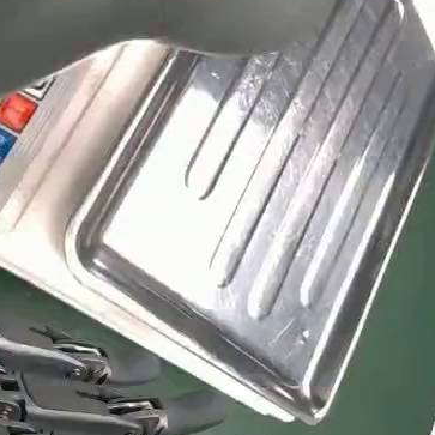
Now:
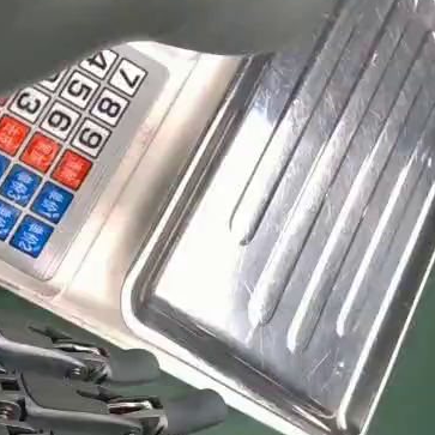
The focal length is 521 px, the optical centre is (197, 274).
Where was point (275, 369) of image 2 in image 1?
[235, 333]
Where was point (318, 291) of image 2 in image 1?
[280, 256]
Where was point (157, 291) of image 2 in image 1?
[105, 240]
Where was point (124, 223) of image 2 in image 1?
[70, 169]
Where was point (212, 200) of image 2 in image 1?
[166, 150]
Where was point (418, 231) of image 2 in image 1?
[384, 203]
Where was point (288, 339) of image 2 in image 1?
[249, 304]
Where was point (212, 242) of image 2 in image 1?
[166, 195]
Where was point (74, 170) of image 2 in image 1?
[18, 112]
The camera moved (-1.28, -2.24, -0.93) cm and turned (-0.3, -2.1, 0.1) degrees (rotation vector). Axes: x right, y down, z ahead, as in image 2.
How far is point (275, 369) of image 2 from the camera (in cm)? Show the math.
Match in image 1: (235, 333)
Lens distortion: small
With the camera's turn undone = (235, 333) rotated by (0.3, 2.1, -0.1) degrees = (254, 330)
Disparity in y = 330 - 369 = -39 px
Pixels from centre = 330 - 274 = 56 px
Depth = (focal length · move down - pixels from centre · move ahead) / disparity = (521 · (-2.24) - 56 · (-0.93)) / (-39) = (-1167.04 - (-52.08)) / (-39) = -1114.96 / (-39) = 28.6 cm
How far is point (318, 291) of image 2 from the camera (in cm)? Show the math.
Match in image 1: (280, 256)
Lens distortion: small
With the camera's turn undone = (280, 256) rotated by (0.3, 2.1, -0.1) degrees = (300, 253)
Disparity in y = 253 - 291 = -38 px
Pixels from centre = 253 - 274 = -21 px
Depth = (focal length · move down - pixels from centre · move ahead) / disparity = (521 · (-2.24) - (-21) · (-0.93)) / (-38) = (-1167.04 - 19.53) / (-38) = -1186.57 / (-38) = 31.2 cm
